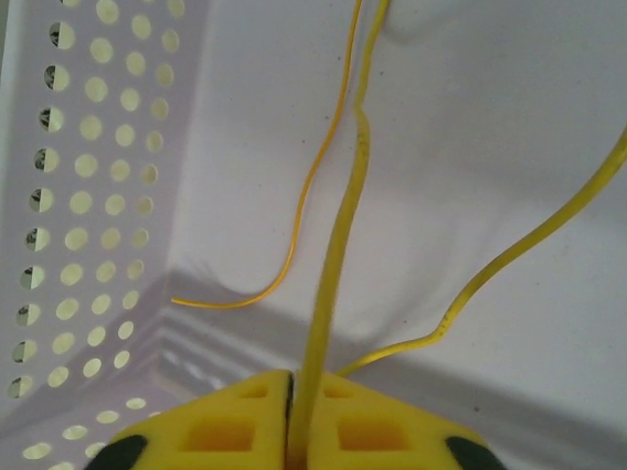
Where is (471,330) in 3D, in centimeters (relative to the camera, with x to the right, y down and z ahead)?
(5.3, 3.2, 14.7)

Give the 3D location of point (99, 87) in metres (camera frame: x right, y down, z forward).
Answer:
(-0.081, -0.056, 0.160)

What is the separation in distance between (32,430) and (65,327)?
0.129ft

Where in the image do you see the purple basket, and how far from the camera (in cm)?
(92, 185), 16.6 cm

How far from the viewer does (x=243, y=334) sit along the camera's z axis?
19.1cm

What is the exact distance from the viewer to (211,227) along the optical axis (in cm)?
19.8

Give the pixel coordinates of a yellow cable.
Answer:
(343, 219)

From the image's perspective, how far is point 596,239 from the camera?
13.0 centimetres

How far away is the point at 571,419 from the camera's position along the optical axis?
0.13 m

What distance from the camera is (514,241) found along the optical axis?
14.0cm

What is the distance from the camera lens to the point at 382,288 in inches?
6.34

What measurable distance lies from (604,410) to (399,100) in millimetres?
117

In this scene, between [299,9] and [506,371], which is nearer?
[506,371]

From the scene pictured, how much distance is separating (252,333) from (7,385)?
0.09 metres

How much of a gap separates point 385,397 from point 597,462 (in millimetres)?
95

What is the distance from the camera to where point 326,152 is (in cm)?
17.1

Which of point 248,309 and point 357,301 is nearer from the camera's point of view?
point 357,301

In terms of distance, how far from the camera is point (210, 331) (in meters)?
0.20

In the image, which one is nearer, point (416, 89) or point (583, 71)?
point (583, 71)
